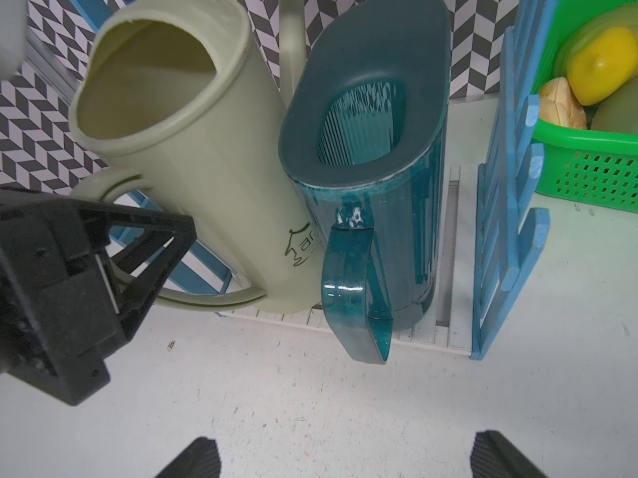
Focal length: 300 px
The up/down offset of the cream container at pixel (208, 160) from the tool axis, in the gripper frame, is 67 millimeters up.
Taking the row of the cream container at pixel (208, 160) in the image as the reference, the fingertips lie below it.
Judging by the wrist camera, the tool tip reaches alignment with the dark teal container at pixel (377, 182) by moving up.
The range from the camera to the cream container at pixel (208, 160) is 163 millimeters.
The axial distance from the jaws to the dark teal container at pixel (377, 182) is 75 millimeters.
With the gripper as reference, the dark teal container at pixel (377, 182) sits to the right.
